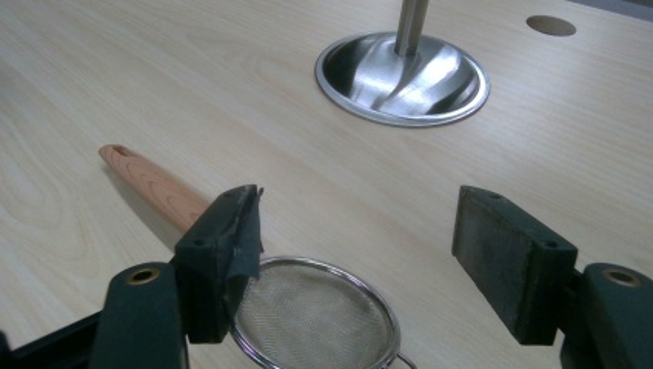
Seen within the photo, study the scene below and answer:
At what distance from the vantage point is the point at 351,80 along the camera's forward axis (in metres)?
0.268

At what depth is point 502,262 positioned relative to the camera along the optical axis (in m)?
0.080

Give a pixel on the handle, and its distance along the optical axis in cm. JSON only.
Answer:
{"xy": [154, 185], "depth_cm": 17.5}

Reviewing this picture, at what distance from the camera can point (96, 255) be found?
17.5 cm

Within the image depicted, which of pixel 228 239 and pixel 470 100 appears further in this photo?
pixel 470 100

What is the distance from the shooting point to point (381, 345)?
145mm

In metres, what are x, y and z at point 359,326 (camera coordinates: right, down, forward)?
(0.015, 0.064, 0.151)

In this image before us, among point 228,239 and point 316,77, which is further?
point 316,77

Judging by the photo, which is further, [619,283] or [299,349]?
[299,349]

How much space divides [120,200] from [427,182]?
18.5 cm

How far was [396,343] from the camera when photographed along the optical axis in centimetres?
14.5

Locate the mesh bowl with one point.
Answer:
(311, 319)

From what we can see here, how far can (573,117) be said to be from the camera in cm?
25.1

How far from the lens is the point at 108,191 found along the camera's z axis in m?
0.202

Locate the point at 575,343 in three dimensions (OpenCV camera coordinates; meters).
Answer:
(0.049, 0.032, 0.066)

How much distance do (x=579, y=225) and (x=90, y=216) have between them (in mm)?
280

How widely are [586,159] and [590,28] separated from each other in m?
0.215

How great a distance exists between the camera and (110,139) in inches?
9.10

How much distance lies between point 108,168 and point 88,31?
0.206 meters
